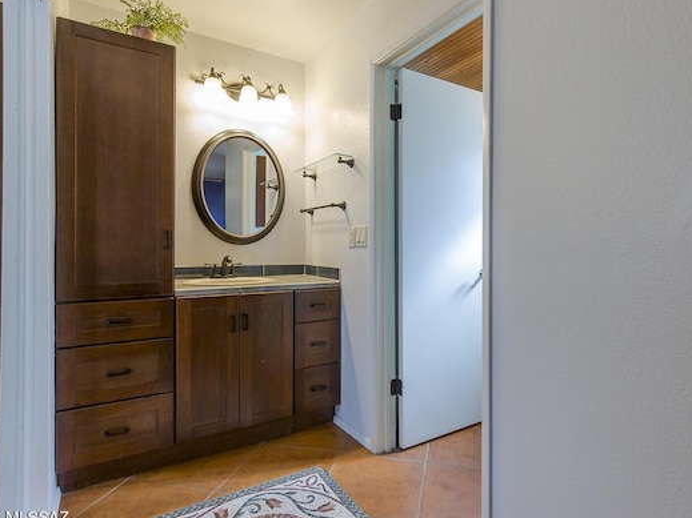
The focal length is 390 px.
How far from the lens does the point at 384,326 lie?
6.78 ft

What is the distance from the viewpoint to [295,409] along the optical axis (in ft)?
7.47

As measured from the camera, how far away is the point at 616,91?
980mm

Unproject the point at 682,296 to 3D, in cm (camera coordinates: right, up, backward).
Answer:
(79, -9, -85)

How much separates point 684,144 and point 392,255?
137 centimetres

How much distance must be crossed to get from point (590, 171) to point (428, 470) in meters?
1.57

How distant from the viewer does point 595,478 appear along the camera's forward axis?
103cm

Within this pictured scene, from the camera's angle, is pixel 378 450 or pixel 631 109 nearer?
pixel 631 109

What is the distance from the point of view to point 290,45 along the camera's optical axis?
8.63ft

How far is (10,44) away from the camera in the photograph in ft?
4.69

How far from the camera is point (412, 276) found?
211cm

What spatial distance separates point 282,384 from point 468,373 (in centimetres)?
110

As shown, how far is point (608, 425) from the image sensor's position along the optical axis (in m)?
1.00

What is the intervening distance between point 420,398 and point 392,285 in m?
0.66

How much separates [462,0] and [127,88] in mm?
1511

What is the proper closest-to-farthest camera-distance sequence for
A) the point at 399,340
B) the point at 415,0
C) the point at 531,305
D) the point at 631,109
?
1. the point at 631,109
2. the point at 531,305
3. the point at 415,0
4. the point at 399,340

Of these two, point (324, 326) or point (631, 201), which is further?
point (324, 326)

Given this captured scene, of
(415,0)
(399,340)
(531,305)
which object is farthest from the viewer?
(399,340)

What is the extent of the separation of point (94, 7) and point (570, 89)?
2.54m

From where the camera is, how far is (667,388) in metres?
0.88

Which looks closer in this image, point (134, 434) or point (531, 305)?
point (531, 305)

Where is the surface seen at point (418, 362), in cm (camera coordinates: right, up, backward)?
(40, -57, -213)

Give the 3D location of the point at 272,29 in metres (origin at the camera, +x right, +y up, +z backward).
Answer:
(-0.44, 1.40, -2.43)
